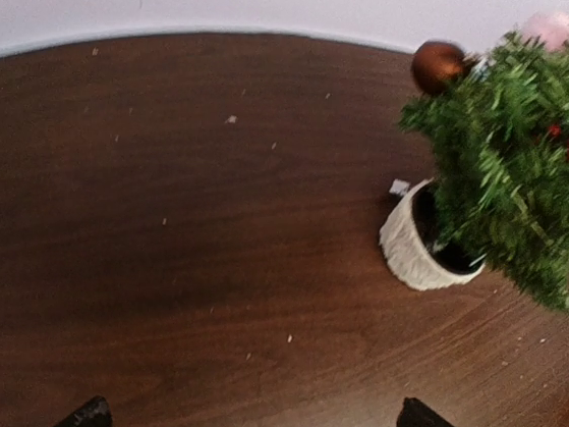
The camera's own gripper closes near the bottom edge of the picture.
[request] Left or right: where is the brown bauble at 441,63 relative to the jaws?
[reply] Right
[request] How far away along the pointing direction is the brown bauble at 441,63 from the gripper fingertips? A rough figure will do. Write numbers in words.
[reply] Seventeen centimetres
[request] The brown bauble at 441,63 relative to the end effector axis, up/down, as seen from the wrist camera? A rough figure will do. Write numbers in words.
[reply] Twelve centimetres up
